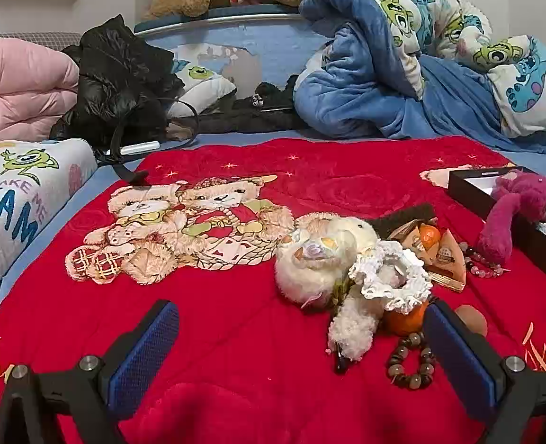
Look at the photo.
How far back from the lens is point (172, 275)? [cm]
27.1 cm.
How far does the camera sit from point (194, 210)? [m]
0.407 m.
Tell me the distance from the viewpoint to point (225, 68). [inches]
46.6 in.
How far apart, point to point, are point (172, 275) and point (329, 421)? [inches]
7.7 in.
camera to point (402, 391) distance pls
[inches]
6.0 in.
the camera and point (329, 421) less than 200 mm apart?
Yep.
